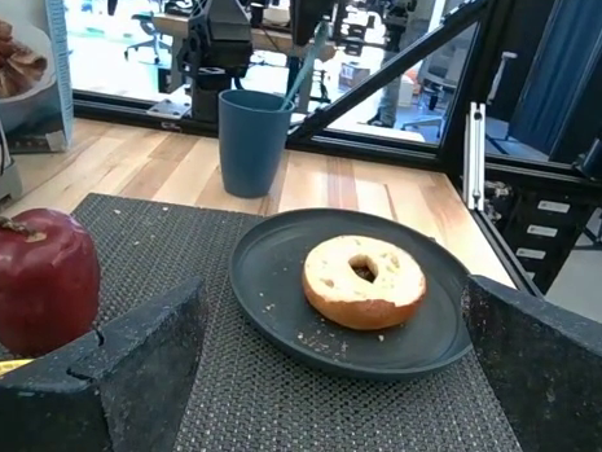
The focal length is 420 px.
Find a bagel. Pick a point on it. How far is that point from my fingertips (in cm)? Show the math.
Where the fingertips would meet: pixel (336, 296), depth ≈ 11.0 cm
Bagel: pixel (376, 282), depth ≈ 31.6 cm
Forward = object depth - fingertip depth = 31.6 - 11.0 = 20.6 cm
Right of the fingertips ≈ 4.9 cm
Down from the fingertips ≈ 2.6 cm
Straight-line distance = √(forward² + right² + down²) = √(20.6² + 4.9² + 2.6²) = 21.3 cm
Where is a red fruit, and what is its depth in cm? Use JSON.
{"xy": [36, 272], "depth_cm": 21.3}
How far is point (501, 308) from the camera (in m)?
0.088
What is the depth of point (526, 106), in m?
3.553
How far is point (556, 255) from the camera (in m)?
0.666
